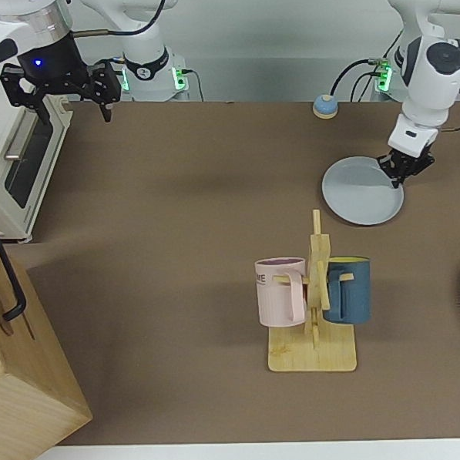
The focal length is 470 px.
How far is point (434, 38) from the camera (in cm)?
89.8
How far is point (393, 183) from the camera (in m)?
1.078
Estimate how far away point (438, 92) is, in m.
0.830
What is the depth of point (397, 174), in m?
1.046
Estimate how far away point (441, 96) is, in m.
0.836
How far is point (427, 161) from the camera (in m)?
1.033
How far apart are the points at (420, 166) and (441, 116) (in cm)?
17.9
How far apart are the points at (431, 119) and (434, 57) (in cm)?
12.1
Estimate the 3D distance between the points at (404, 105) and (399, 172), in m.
0.180
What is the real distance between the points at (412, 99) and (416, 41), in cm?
12.3
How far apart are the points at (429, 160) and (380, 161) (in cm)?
11.1
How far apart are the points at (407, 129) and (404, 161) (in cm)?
11.4
